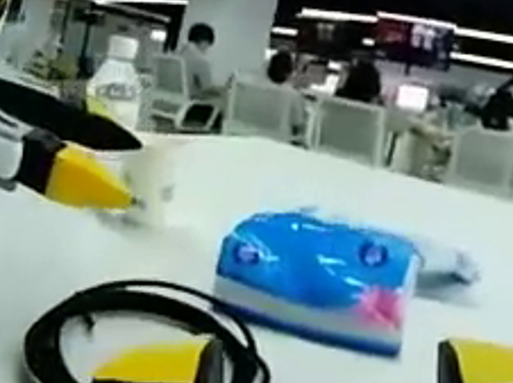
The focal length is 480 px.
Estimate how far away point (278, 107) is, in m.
3.484
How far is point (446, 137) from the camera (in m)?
2.941
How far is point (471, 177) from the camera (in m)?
2.810
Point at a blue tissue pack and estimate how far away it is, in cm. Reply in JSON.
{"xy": [309, 275], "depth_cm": 31.8}
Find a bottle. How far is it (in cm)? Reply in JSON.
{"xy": [112, 94], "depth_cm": 47.6}
